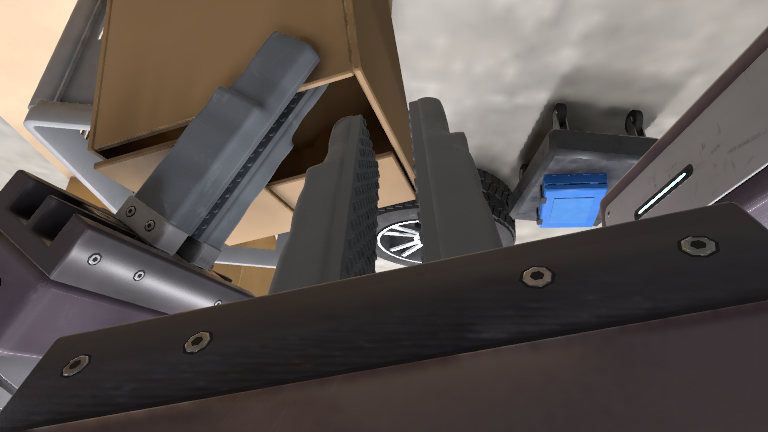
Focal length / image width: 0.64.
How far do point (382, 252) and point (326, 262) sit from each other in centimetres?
200.1

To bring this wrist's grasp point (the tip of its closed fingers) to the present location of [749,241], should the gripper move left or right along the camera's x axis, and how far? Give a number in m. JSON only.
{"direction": "right", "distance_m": 0.043}

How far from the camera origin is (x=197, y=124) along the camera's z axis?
21.3 cm

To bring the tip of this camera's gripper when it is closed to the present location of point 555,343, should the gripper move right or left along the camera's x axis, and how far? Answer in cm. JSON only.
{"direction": "right", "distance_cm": 1.6}

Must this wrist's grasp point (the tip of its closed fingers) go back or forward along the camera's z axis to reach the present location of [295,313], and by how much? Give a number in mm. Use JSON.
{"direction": "back", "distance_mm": 108}

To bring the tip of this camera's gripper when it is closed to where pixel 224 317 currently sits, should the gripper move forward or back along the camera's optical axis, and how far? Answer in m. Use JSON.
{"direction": "back", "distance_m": 0.105}

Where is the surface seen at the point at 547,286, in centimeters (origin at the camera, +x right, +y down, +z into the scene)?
(2.2, 0.9, 6.6)

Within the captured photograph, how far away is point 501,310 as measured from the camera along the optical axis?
0.065 metres

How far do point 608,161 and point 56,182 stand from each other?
2.220 metres

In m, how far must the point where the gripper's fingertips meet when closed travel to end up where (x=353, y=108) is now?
0.203

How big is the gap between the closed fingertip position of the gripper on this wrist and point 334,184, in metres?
0.057

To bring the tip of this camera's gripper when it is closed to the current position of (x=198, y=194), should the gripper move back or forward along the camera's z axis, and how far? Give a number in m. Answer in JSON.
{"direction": "forward", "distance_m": 0.020}

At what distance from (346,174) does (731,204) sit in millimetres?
91

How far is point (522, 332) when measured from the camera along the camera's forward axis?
61 mm

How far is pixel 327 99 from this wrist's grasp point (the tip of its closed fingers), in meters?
0.218

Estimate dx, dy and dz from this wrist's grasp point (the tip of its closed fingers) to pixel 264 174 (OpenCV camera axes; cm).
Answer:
(-5.8, 1.0, 4.7)

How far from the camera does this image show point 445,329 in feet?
0.211

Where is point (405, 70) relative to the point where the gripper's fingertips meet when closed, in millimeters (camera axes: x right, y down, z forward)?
(56, -376, 1208)

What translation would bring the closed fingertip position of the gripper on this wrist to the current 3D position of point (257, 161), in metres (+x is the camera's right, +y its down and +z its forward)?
(-0.060, 0.004, 0.040)

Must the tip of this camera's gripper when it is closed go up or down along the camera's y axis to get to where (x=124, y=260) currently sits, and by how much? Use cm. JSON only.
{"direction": "down", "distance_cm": 4.4}
